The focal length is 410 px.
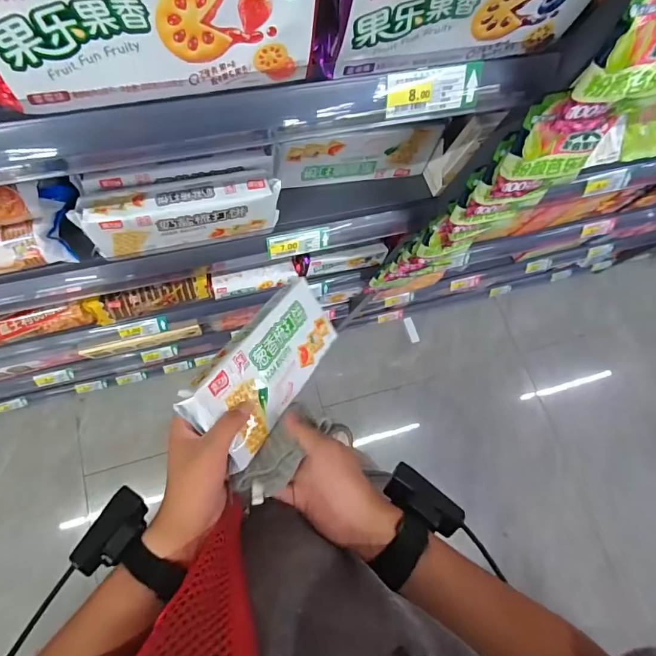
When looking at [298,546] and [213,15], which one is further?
[298,546]

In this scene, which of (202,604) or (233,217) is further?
(233,217)

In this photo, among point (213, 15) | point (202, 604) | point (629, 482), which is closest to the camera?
point (213, 15)

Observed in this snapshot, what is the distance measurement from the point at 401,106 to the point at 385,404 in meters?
1.211

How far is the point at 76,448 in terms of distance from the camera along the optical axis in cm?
129.8

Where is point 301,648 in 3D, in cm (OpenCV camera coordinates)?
(-1.8, 19.3, 26.9)

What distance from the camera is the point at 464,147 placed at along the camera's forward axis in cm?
53.9

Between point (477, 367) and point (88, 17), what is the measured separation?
1491mm

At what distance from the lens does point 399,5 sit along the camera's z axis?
279mm

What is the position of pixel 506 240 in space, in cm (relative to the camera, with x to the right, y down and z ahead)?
(46.0, -23.6, 112.6)

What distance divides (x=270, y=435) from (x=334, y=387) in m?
0.971

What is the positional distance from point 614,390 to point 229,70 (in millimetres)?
1641

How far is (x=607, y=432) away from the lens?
1512 mm

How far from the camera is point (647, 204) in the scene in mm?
985

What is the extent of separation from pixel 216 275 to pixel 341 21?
1.795ft

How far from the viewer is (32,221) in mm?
450

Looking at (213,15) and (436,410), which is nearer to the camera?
(213,15)

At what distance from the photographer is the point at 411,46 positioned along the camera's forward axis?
32.3 cm

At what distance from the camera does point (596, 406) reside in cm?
152.3

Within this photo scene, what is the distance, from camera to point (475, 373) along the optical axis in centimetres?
152.2

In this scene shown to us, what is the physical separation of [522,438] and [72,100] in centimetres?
159.8

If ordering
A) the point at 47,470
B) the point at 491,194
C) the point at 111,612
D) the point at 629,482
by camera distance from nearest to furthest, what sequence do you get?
the point at 111,612 → the point at 491,194 → the point at 47,470 → the point at 629,482

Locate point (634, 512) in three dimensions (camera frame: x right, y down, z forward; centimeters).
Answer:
(95.4, 56.8, 147.7)
